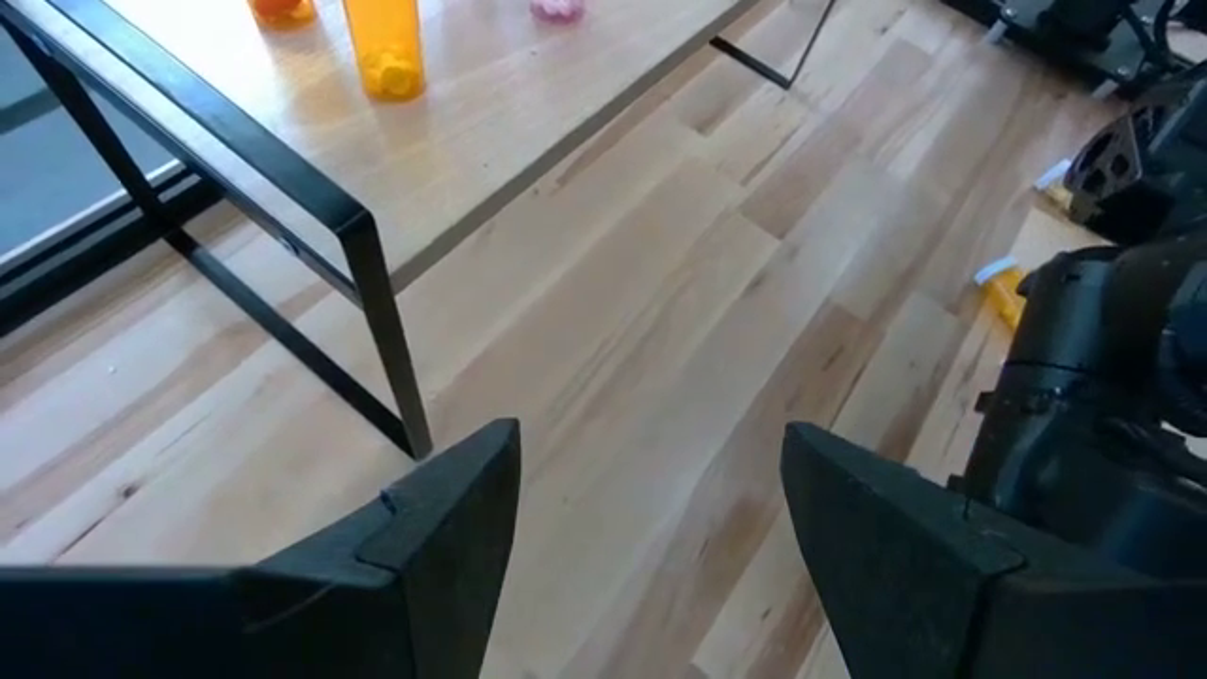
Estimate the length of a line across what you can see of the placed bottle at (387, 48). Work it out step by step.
True span ≈ 2.2 cm
Endpoints: (355, 51), (421, 45)
Span in the image = √((421 - 355)² + (51 - 45)²) = 66 px
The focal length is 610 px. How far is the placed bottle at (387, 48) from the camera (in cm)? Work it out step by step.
Distance = focal length · true span / span in the image = 610 · 2.2 / 66 = 20.3 cm
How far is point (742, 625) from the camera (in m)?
0.286
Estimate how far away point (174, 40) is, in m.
0.217
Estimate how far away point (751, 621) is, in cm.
28.7
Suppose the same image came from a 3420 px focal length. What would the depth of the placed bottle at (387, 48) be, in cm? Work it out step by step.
Distance = focal length · true span / span in the image = 3420 · 2.2 / 66 = 114.0 cm
